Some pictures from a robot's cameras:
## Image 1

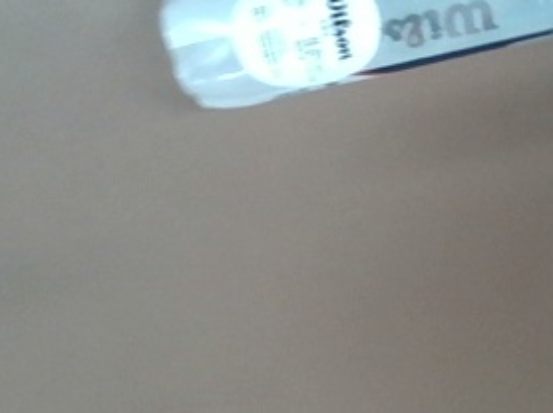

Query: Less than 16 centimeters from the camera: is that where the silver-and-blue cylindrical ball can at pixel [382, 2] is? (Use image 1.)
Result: no
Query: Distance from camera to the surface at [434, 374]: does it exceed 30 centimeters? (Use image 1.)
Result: yes
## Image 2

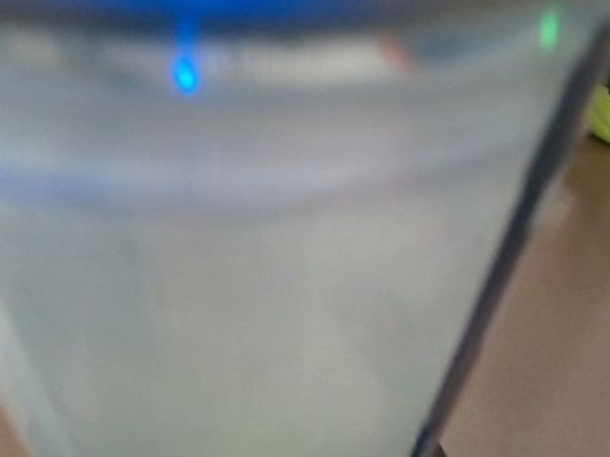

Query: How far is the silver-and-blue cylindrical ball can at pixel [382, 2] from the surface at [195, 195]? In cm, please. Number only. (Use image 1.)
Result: 18.0
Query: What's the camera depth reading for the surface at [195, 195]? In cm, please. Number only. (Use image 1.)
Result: 48.0
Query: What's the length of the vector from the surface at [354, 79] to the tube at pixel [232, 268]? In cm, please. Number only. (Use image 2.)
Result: 10.8
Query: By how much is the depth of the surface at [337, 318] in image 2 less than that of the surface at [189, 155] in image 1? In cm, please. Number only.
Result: 25.6
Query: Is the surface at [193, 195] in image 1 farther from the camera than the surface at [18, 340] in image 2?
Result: yes
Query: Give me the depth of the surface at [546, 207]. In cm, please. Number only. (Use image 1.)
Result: 45.2
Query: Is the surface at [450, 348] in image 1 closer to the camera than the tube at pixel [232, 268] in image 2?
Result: no
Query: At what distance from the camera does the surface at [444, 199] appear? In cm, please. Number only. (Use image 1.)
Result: 46.0
